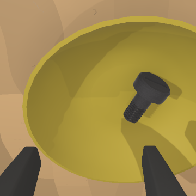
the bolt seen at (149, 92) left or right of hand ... right
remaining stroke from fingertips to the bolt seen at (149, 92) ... 1.8 inches
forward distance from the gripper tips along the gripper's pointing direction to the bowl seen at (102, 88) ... 2.9 inches
